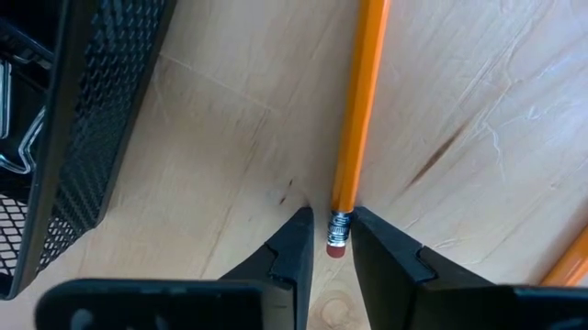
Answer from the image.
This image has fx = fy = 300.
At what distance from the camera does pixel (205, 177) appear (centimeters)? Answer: 10.1
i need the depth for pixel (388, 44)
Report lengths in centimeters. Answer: 8.1
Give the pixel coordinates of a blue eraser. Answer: Not in frame
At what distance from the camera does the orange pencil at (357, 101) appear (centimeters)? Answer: 8.5
